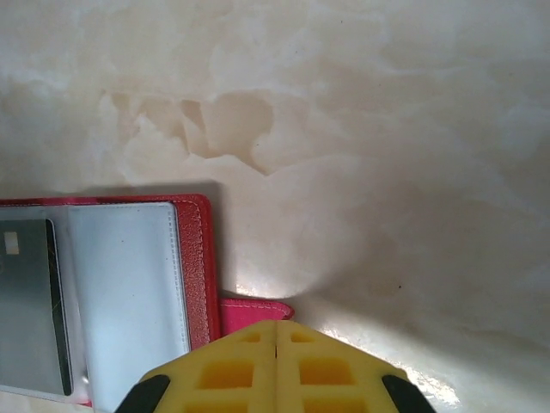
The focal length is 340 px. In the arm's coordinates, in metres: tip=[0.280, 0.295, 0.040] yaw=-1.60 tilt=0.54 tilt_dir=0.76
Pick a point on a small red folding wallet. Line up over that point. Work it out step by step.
Small red folding wallet: at (132, 301)
Spot straight below the gripper: (309, 302)
Error right in the image ~ -0.073 m
Error up in the image ~ -0.006 m
Image right, in the arm's axes = (cos(yaw), sin(yaw)) = (cos(-1.60), sin(-1.60)) = (-0.029, -1.000)
Image up, in the arm's axes = (-sin(yaw), cos(yaw)) = (1.000, -0.029)
Move = error right * image right + error up * image up = -0.073 * (-0.029, -1.000) + (-0.006) * (1.000, -0.029) = (-0.004, 0.073) m
New position = tip + move = (0.280, 0.295) + (-0.004, 0.073) = (0.276, 0.368) m
Length of the move = sqrt((-0.004)**2 + 0.073**2) = 0.073 m
Lined up to begin with (within 0.02 m)? 0.073 >= 0.02, so no
